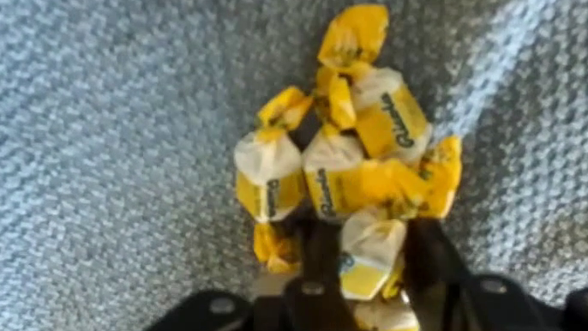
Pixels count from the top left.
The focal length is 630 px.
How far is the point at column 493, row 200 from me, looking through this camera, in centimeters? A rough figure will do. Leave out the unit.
18
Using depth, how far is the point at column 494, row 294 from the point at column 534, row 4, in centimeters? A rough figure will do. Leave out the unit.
7
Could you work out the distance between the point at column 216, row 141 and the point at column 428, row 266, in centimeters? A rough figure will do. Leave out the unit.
6
